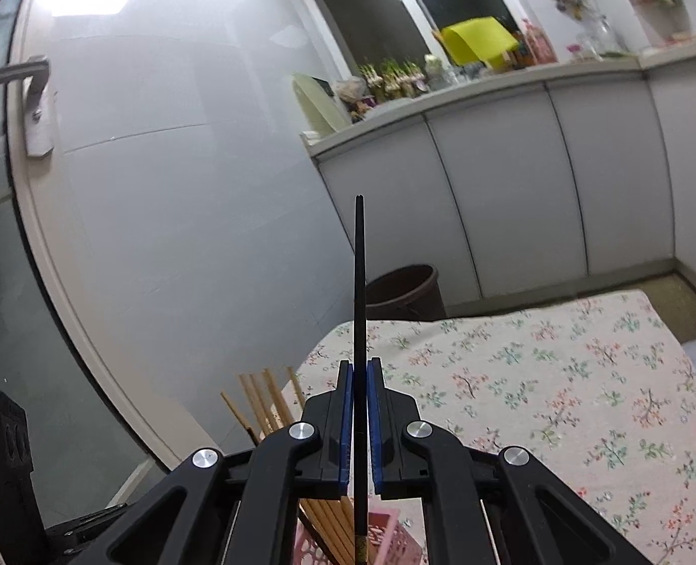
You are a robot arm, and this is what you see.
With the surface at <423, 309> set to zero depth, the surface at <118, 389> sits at -54.0 centimetres.
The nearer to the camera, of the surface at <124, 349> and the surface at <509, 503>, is the surface at <509, 503>.
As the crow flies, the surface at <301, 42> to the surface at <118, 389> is 154.6 centimetres.
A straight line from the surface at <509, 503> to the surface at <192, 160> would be 71.8 centimetres long.
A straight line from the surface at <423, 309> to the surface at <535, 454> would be 57.4 centimetres long.
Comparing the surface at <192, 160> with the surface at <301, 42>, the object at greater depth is the surface at <301, 42>.
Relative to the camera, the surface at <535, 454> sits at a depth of 24.3 centimetres.
